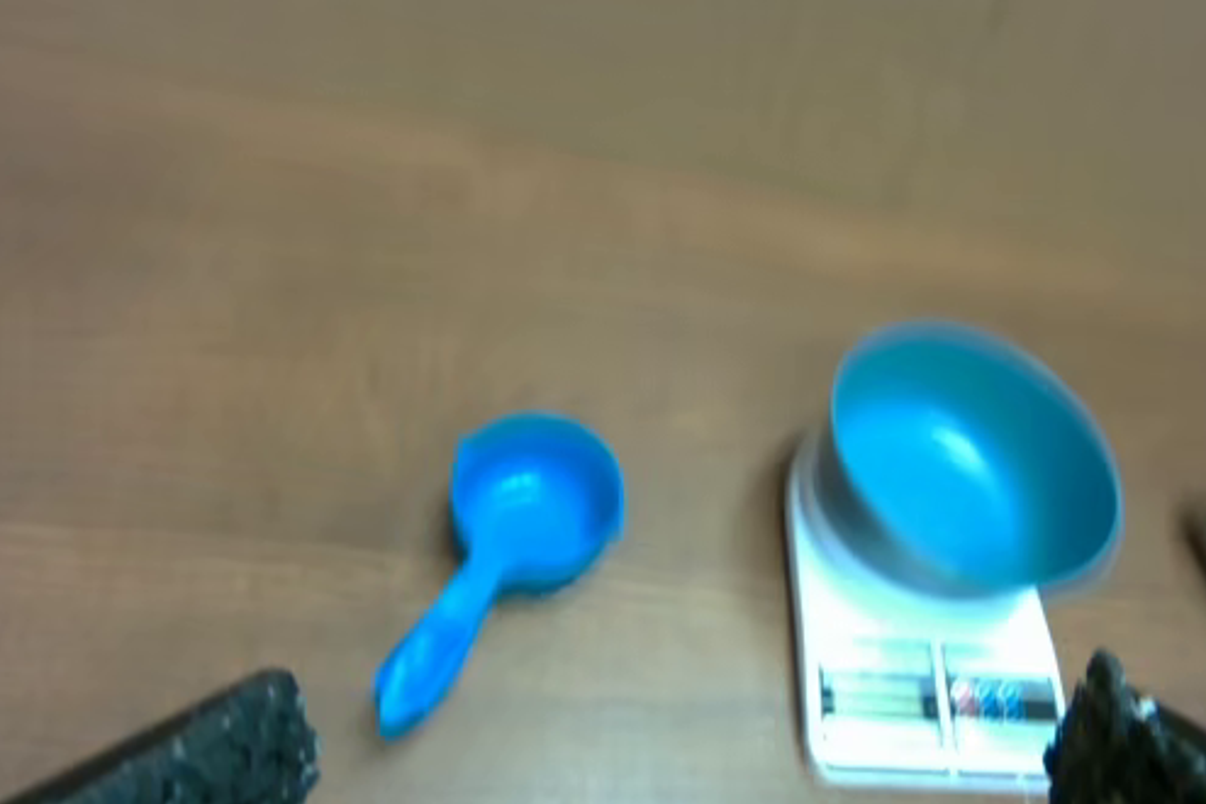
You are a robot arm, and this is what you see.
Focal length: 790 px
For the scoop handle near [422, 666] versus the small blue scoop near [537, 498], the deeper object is the small blue scoop.
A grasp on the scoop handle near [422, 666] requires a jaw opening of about 27mm.
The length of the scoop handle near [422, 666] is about 83mm.
